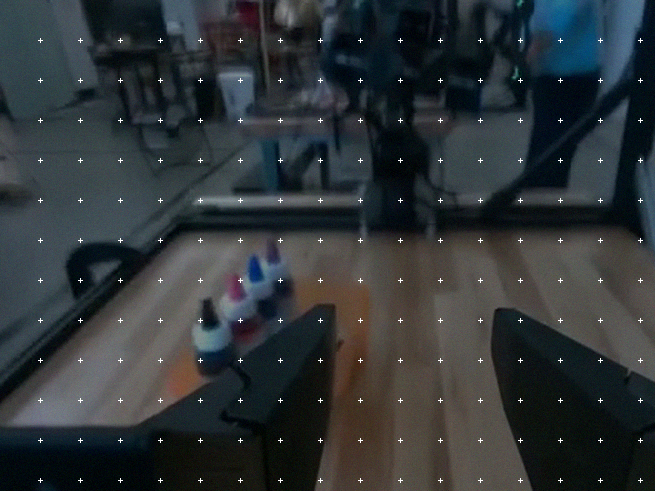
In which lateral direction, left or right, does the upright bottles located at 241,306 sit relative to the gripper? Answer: Left.
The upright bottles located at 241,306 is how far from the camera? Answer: Around 42.1 cm.
